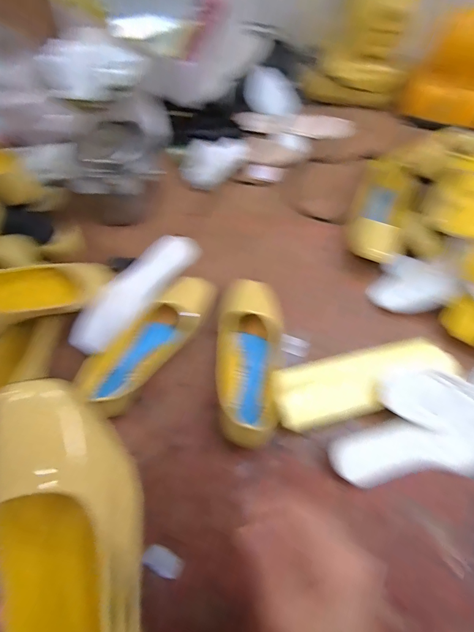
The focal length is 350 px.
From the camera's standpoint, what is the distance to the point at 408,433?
18.56 inches

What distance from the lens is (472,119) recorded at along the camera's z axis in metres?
0.757

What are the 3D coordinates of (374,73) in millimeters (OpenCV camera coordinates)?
(310, -547, 794)

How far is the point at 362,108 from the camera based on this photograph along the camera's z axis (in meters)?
0.842

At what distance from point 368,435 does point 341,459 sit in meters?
0.053

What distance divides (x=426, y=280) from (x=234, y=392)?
349 millimetres

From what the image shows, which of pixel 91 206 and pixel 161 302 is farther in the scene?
pixel 91 206

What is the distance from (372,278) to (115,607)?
0.525 m

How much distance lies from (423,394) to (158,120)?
60.0cm

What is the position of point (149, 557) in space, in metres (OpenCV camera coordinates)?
(-0.102, 0.280, 0.407)

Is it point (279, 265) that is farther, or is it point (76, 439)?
point (279, 265)

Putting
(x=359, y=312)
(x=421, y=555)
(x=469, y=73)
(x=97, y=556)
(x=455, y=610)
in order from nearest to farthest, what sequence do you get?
(x=97, y=556)
(x=455, y=610)
(x=421, y=555)
(x=359, y=312)
(x=469, y=73)

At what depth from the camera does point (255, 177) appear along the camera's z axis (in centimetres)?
70.8

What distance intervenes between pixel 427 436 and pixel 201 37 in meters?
0.772

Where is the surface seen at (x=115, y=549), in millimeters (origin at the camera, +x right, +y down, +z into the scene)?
(-91, 175, 263)

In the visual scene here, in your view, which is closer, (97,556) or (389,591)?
(97,556)

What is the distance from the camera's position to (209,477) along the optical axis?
45.3cm

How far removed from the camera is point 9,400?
235mm

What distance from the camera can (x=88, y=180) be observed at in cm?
55.4

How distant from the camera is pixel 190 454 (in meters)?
0.467

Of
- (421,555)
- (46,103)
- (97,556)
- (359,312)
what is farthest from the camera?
(46,103)

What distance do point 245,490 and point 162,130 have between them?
1.943 feet

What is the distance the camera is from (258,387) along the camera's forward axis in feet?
1.617
